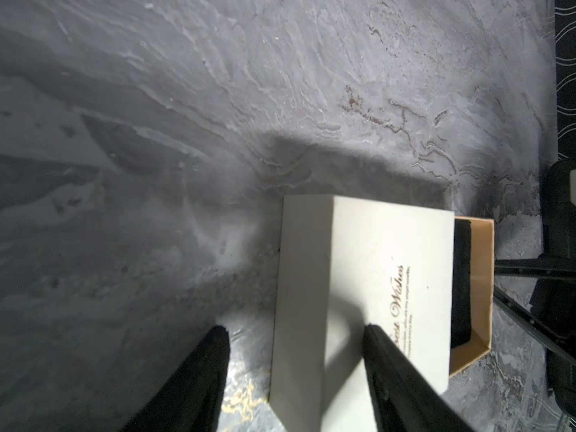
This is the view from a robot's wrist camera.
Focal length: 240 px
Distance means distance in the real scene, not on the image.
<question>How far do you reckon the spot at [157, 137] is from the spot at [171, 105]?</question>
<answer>0.5 inches.</answer>
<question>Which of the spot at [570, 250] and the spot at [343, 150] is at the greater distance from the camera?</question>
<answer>The spot at [570, 250].</answer>
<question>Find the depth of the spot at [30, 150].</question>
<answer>2.8 inches.</answer>
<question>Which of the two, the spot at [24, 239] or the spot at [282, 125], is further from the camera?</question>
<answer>The spot at [282, 125].</answer>
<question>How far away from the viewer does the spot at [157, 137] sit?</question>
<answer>3.4 inches.</answer>
